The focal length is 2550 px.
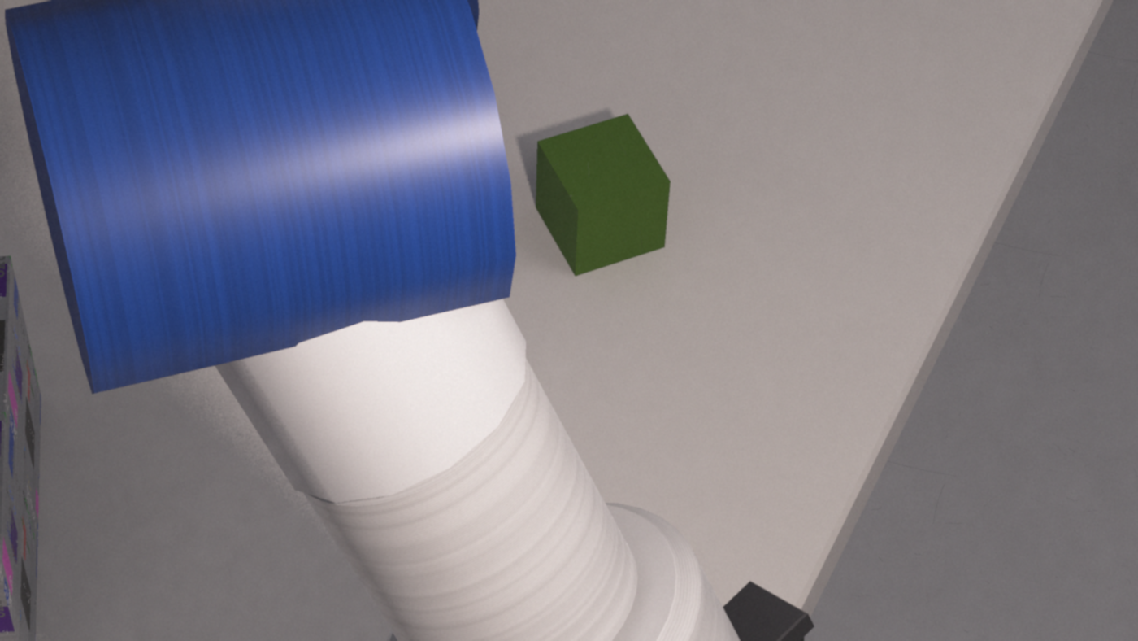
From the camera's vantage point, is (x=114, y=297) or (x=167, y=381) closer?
(x=114, y=297)

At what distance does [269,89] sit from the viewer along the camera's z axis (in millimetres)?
489

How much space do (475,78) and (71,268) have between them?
0.086 m

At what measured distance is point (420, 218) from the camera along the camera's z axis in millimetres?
498

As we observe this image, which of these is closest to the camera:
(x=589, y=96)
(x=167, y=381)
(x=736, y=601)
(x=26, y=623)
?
(x=736, y=601)

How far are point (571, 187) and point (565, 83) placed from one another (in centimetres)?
9.4

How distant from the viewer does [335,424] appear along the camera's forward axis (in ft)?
1.740

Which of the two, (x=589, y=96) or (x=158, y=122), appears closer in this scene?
(x=158, y=122)

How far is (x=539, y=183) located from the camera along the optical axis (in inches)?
36.59

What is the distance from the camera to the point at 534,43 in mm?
998

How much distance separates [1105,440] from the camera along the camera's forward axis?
180.4 centimetres

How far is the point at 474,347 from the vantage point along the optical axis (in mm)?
538

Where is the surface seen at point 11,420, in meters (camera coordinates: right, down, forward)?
(-0.174, 0.031, 0.798)

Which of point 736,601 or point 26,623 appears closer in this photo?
point 736,601

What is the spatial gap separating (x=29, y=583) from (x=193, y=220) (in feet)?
1.180

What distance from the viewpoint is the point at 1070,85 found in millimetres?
1026

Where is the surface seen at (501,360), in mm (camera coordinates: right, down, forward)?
(-15, 9, 546)

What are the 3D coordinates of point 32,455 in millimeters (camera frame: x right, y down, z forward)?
(-178, 45, 844)

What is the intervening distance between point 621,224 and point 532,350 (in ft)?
0.183

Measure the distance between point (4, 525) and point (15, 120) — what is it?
0.245 meters

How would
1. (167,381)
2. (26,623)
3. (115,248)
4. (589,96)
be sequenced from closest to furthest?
(115,248)
(26,623)
(167,381)
(589,96)

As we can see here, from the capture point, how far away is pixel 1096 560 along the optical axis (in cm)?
173.9

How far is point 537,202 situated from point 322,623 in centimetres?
19.3
